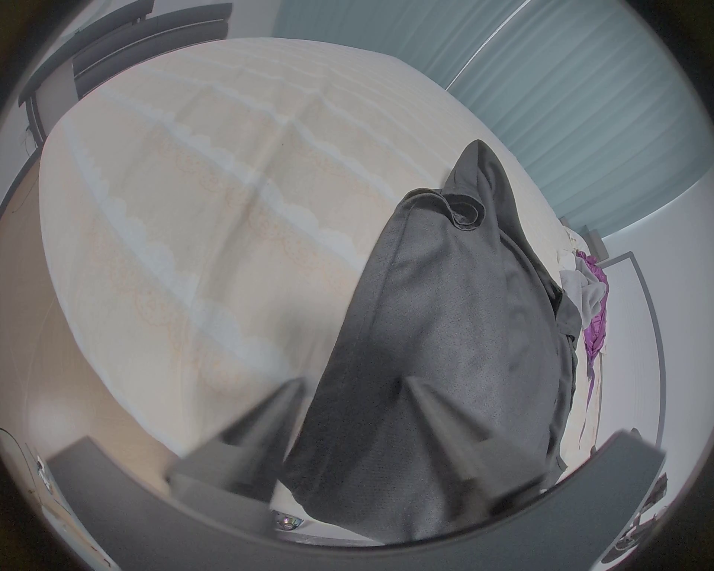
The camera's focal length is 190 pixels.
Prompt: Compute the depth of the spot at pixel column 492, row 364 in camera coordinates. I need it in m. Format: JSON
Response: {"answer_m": 0.119}

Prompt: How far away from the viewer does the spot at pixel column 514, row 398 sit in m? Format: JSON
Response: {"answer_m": 0.139}

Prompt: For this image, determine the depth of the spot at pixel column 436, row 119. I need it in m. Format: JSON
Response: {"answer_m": 0.309}

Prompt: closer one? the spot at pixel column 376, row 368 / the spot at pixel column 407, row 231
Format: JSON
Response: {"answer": "spot at pixel column 376, row 368"}

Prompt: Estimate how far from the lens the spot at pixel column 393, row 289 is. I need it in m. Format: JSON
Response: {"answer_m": 0.120}

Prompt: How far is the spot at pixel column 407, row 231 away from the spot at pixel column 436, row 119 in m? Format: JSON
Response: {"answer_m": 0.376}

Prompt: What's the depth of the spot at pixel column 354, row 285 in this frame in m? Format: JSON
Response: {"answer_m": 0.116}

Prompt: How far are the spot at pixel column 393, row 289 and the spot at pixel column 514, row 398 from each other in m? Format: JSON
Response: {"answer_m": 0.173}

